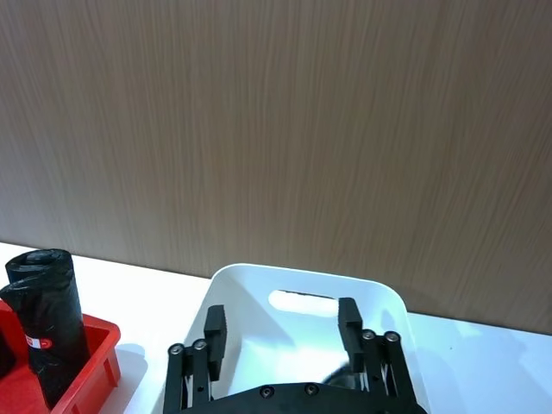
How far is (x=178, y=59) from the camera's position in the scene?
360 millimetres

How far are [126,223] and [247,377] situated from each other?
274 millimetres

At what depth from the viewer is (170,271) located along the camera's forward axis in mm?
527

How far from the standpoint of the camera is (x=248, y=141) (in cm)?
39.2

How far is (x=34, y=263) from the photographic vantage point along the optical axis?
0.930 feet

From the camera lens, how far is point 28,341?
29.8 centimetres

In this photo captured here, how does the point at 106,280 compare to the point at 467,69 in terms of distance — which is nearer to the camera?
the point at 467,69

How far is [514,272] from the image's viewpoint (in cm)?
40.6

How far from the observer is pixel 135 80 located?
1.250ft

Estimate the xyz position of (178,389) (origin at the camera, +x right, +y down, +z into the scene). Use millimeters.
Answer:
(-34, 64, 119)

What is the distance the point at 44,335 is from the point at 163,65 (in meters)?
0.288

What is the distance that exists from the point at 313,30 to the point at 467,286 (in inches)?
14.16

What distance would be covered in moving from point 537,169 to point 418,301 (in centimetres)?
21.9

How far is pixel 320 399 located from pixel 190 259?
420 millimetres

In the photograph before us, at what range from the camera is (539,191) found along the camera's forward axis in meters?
0.351

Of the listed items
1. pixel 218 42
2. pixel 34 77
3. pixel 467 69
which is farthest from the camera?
pixel 34 77

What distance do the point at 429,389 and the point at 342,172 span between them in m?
0.268

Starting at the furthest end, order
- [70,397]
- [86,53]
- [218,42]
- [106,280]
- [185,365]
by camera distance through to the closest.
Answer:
[106,280]
[86,53]
[218,42]
[70,397]
[185,365]

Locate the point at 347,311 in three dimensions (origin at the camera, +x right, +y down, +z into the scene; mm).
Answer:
(33, 47, 152)

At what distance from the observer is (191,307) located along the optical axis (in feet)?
1.531

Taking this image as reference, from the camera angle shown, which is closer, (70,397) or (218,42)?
(70,397)

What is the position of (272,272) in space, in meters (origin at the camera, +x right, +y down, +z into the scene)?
(-0.002, 0.070, 0.362)

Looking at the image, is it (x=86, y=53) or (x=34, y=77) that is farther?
(x=34, y=77)
